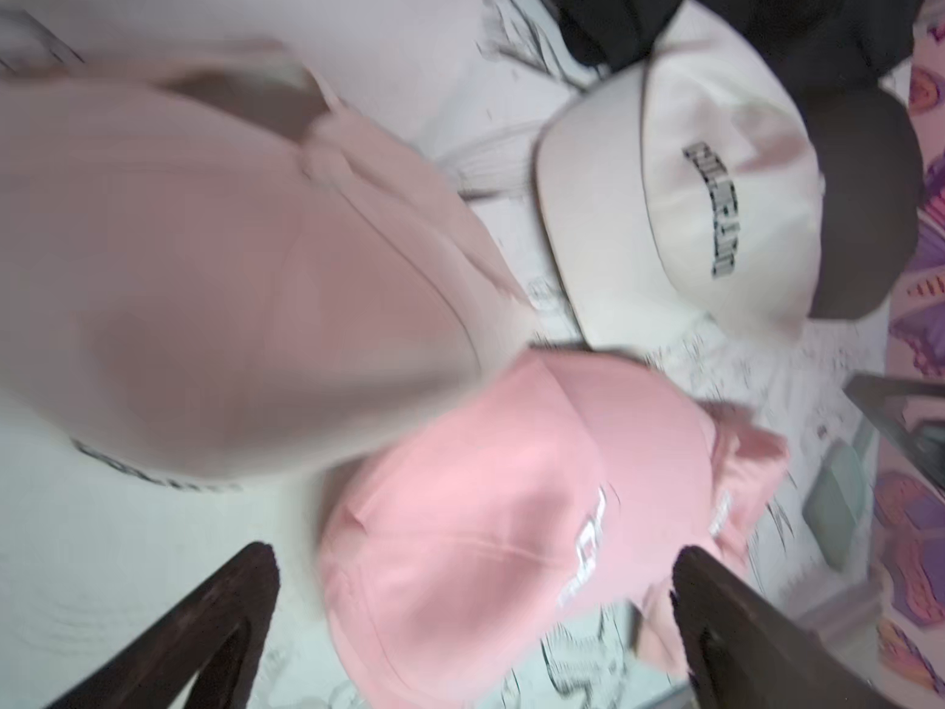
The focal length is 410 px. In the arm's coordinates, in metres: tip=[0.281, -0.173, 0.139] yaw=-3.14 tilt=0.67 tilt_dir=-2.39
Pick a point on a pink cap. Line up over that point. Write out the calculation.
Pink cap: pixel (530, 513)
Where the gripper would land: (376, 465)
Gap right in the image ≈ 0.069 m
Gap up in the image ≈ -0.029 m
Image right, in the arm's axes = (cos(yaw), sin(yaw)) = (cos(-3.14), sin(-3.14)) = (-1.000, -0.002)
Image up, in the arm's axes = (-sin(yaw), cos(yaw)) = (0.002, -1.000)
Move = gap right × image right + gap up × image up = 0.069 × (-1.000, -0.002) + (-0.029) × (0.002, -1.000) = (-0.069, 0.029) m
New position = tip + move = (0.281, -0.173) + (-0.069, 0.029) = (0.212, -0.144) m
Distance to move = √((-0.069)² + 0.029²) = 0.075 m
Lined up before the move (within 0.02 m)? 0.075 ≥ 0.02, so no
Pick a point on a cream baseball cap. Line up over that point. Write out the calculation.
Cream baseball cap: pixel (680, 188)
Where the gripper would land: (376, 465)
Gap right in the image ≈ 0.208 m
Gap up in the image ≈ 0.137 m
Image right, in the arm's axes = (cos(yaw), sin(yaw)) = (cos(-3.14), sin(-3.14)) = (-1.000, -0.002)
Image up, in the arm's axes = (-sin(yaw), cos(yaw)) = (0.002, -1.000)
Move = gap right × image right + gap up × image up = 0.208 × (-1.000, -0.002) + 0.137 × (0.002, -1.000) = (-0.208, -0.137) m
New position = tip + move = (0.281, -0.173) + (-0.208, -0.137) = (0.073, -0.310) m
Distance to move = √((-0.208)² + (-0.137)²) = 0.249 m
Lined up before the move (within 0.02 m)? 0.249 ≥ 0.02, so no
